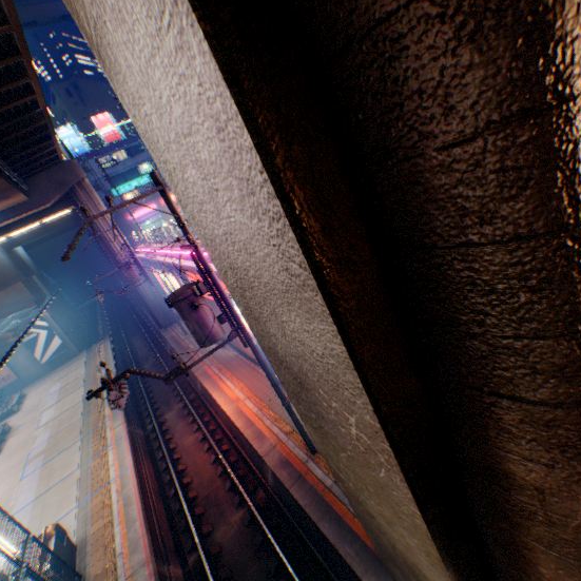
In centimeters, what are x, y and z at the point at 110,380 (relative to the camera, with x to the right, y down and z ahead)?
(-424, 212, 803)

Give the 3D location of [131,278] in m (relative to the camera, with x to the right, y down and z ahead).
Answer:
(-11.59, -0.83, 24.93)

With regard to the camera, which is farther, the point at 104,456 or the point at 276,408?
the point at 104,456

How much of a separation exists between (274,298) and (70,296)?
81656mm

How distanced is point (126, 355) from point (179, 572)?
2652cm

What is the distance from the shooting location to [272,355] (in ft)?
9.64

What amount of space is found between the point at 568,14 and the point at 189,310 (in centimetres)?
850

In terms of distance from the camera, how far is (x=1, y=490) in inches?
727

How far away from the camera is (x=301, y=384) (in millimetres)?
2707

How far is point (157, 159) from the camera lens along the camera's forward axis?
8.01 feet

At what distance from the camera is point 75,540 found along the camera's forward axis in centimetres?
1288

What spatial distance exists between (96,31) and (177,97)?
91cm

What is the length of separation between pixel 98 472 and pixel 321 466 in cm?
1164

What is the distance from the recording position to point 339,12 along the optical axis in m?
1.16

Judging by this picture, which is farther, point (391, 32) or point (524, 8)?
point (391, 32)

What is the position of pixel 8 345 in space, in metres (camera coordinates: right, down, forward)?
(-27.52, 5.39, 33.65)

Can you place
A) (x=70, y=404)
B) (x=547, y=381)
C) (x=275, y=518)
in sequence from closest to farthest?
(x=547, y=381) → (x=275, y=518) → (x=70, y=404)

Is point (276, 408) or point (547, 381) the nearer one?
point (547, 381)

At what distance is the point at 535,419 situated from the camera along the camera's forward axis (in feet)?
4.91

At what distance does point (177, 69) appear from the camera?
147 cm

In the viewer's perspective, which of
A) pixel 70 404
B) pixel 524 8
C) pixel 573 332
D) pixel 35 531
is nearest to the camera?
pixel 524 8

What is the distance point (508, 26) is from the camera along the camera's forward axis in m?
0.90

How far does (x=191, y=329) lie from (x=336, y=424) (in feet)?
23.0
